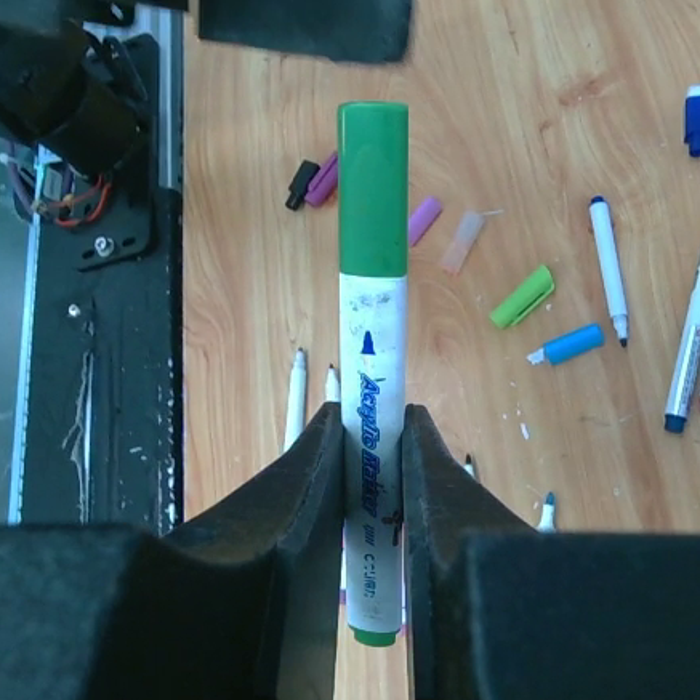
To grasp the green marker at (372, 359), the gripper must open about 1.2 centimetres.
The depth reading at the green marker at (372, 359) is 12.0 centimetres.
